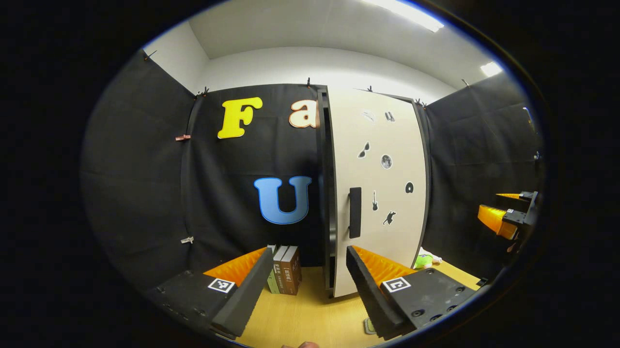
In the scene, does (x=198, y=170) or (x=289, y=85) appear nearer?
(x=198, y=170)

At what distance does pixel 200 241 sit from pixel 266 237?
1.477ft

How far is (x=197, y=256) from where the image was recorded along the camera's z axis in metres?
0.663

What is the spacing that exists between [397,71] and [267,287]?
7.528ft

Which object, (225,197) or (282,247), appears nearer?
(282,247)

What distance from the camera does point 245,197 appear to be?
0.854m

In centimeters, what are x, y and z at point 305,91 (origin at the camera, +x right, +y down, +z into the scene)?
(-2.2, -67.9, 94.2)

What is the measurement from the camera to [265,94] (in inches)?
35.31

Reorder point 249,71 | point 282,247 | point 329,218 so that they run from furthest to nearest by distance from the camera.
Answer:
point 249,71, point 282,247, point 329,218

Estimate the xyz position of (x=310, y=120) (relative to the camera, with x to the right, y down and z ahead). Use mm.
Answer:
(11, -409, 932)

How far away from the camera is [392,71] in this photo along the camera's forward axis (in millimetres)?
1045

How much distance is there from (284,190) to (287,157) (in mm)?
217

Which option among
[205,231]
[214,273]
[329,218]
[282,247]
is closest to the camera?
[214,273]

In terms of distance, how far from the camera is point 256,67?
914mm

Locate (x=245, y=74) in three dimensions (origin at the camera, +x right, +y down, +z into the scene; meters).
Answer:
(-0.500, -0.916, 0.899)

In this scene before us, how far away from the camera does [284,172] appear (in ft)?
2.928

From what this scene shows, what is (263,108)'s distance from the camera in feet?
2.912

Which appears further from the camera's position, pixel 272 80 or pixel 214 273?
pixel 272 80

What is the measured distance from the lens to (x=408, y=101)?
0.476 m

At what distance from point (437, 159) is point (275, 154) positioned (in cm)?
120.1

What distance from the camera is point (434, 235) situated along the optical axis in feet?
2.782

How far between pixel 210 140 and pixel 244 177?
0.356m

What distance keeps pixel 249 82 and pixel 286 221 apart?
1148mm
